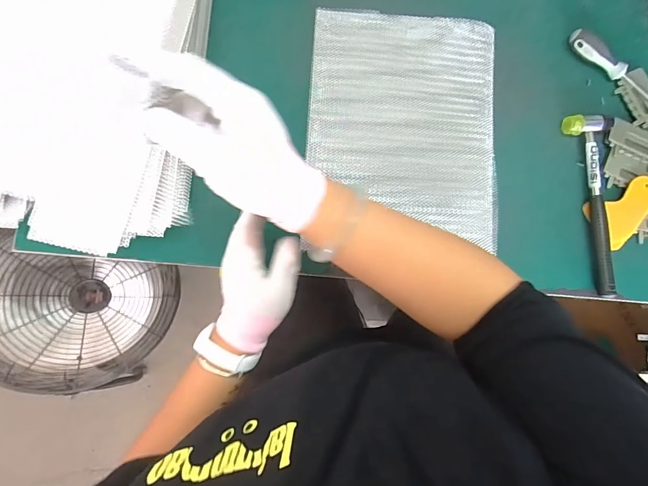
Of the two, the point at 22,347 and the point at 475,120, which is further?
the point at 22,347

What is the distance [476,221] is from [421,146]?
0.126 metres

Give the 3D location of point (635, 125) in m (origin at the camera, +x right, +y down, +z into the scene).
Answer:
(0.433, -0.164, 0.465)

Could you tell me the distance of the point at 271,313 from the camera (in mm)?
383

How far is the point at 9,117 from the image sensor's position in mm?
443

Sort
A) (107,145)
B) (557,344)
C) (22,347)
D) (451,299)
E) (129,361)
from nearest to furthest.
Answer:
(557,344) < (451,299) < (107,145) < (22,347) < (129,361)

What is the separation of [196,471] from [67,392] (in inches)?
35.90

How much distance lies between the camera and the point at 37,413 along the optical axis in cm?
133.3

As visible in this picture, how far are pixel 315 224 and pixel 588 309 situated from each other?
116.8 centimetres

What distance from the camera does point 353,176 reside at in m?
0.480

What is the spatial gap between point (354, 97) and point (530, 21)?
0.944 feet

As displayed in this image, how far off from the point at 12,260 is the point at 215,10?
702mm

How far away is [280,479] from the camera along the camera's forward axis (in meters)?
0.222

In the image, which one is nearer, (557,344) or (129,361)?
(557,344)

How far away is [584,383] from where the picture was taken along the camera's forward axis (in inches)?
8.89

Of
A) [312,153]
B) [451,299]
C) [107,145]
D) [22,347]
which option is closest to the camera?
[451,299]

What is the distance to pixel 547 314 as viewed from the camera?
0.273 meters

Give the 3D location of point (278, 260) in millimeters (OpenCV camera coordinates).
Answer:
(-43, 18, 368)

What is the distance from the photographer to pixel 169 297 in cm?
105.7

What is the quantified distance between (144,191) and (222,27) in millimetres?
250

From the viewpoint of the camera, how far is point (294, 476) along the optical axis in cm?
22.4

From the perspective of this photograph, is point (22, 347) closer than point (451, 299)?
No

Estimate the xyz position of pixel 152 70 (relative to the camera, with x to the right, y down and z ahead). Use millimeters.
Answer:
(-103, -106, 232)
